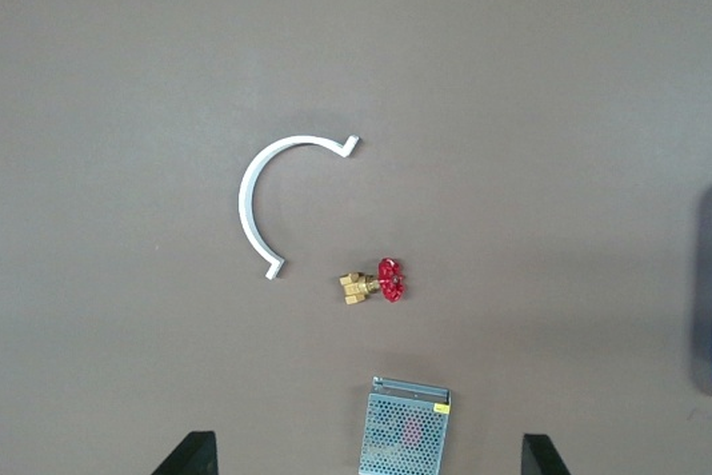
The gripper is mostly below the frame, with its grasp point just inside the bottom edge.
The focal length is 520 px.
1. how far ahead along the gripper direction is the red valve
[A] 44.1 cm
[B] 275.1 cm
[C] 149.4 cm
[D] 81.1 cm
[A] 44.1 cm
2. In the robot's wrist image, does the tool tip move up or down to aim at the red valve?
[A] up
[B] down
[A] up
